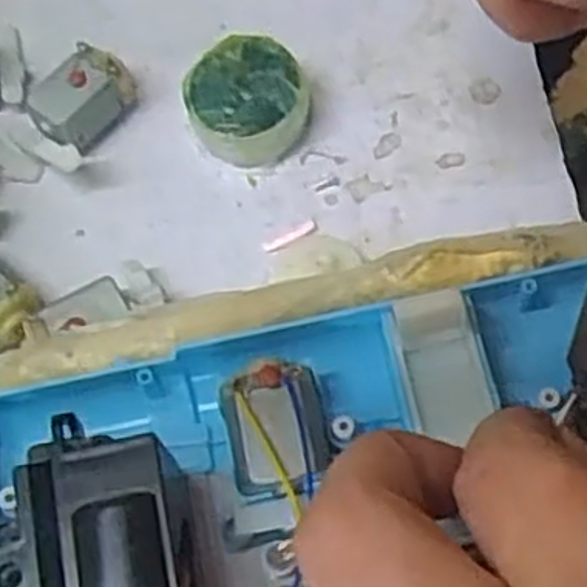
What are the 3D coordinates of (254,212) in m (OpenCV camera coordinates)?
(-0.011, -0.022, 0.283)

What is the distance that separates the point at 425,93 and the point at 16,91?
0.116 m

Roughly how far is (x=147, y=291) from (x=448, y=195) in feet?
0.282

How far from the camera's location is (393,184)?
0.284 metres

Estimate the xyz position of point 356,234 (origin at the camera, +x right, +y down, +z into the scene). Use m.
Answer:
(0.017, -0.016, 0.278)

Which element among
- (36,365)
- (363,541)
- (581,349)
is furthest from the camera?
(36,365)

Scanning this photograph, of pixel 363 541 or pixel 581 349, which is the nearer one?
pixel 363 541

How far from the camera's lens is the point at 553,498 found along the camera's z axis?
154 mm

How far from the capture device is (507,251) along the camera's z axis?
228mm

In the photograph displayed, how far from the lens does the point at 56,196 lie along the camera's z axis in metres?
0.287

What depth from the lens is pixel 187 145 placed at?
29.3 cm

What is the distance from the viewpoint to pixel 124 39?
30.7 cm

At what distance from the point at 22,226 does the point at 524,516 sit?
17.7 centimetres

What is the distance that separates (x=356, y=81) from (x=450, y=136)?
0.033m

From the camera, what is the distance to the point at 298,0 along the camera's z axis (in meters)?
0.312

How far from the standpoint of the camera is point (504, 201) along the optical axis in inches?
11.06

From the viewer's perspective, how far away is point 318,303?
227mm

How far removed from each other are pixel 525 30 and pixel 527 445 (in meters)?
0.102

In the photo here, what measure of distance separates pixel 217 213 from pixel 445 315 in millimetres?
88

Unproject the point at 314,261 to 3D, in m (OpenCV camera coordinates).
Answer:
(0.006, -0.008, 0.267)

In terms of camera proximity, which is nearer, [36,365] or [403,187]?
[36,365]

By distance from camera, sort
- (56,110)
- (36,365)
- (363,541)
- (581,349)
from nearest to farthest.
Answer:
(363,541) → (581,349) → (36,365) → (56,110)
